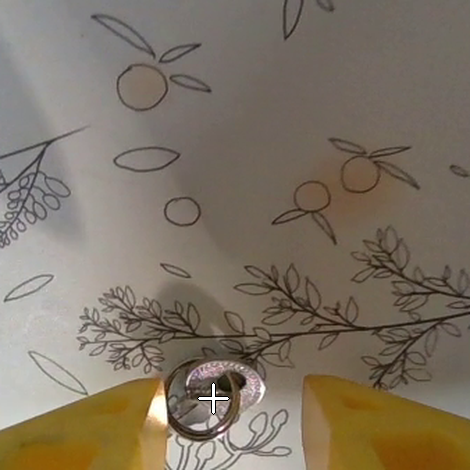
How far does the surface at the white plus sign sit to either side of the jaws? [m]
0.004 m to the left
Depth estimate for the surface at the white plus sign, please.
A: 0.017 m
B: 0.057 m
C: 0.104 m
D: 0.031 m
C: 0.104 m
